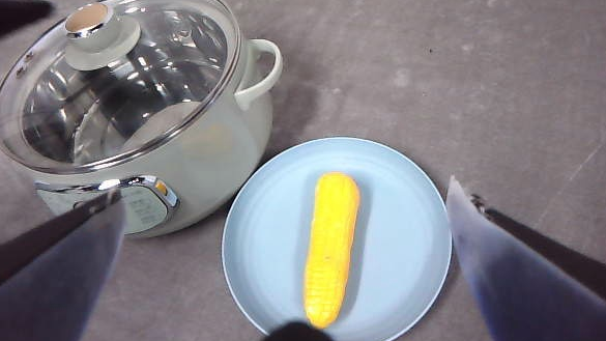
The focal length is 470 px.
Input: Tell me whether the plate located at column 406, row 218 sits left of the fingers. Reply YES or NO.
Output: NO
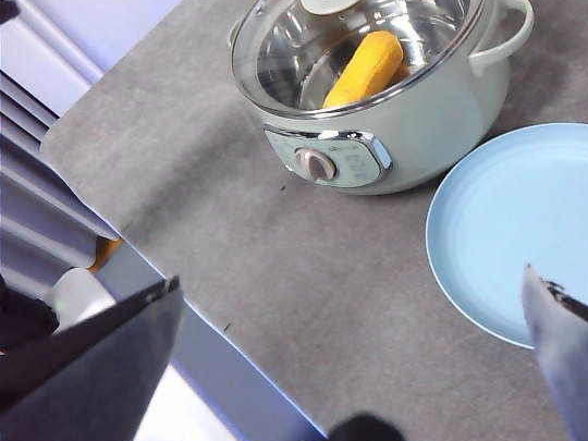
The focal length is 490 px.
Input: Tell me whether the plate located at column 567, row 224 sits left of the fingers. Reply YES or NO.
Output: NO
